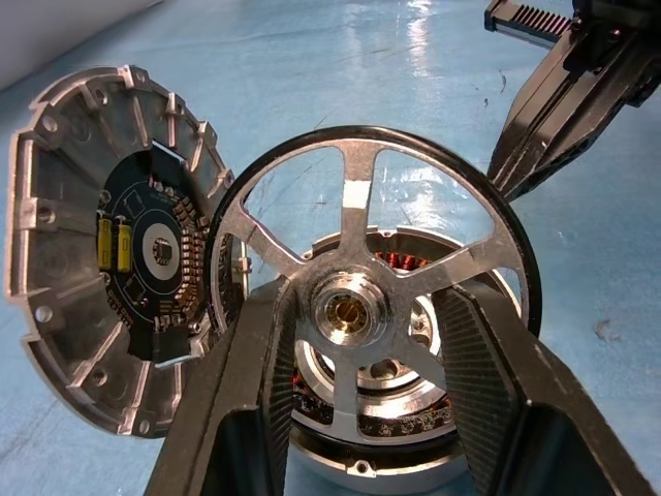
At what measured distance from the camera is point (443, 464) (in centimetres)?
11.2

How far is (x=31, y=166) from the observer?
0.239 feet

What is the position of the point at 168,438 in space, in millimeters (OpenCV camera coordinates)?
(-23, 27, 57)

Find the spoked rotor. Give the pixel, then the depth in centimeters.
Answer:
(362, 300), 8.9 centimeters

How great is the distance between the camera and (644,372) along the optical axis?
14.6cm

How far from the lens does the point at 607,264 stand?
0.596 feet

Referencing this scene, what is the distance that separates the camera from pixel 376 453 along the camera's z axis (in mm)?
117

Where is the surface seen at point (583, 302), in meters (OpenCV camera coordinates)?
(0.106, 0.022, 0.170)

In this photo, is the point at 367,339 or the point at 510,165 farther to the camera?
the point at 510,165

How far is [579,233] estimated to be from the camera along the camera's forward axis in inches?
7.77

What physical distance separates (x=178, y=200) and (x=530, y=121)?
4.99 inches

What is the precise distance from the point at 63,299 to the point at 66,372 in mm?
14

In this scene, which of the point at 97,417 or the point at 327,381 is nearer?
the point at 97,417

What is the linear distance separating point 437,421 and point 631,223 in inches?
5.96

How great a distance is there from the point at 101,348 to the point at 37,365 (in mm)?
13

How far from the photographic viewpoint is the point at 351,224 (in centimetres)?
8.8

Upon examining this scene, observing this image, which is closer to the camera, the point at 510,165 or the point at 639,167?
the point at 510,165

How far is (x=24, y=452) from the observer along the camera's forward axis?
162 mm

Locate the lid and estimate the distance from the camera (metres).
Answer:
(104, 269), 0.091 metres
